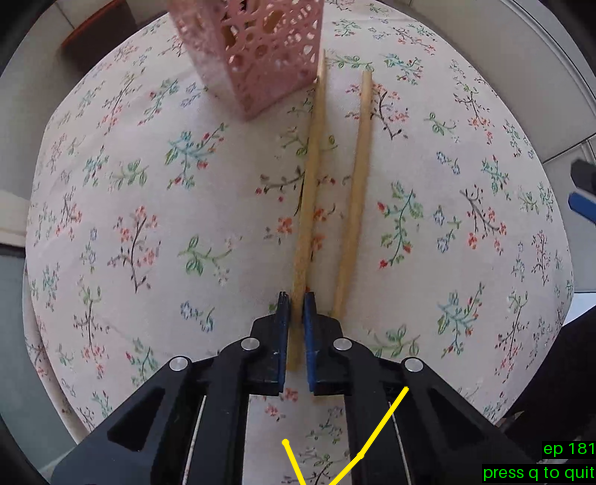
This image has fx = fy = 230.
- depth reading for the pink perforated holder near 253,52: 8.9 cm.
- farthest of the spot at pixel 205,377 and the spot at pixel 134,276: The spot at pixel 134,276.
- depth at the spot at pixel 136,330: 12.0 cm.
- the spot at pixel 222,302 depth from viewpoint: 12.5 cm.
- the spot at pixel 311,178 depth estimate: 13.4 cm.
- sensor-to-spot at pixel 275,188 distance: 13.4 cm.
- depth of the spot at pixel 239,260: 12.8 cm.
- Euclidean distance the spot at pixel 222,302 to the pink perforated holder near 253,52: 14.1 cm.
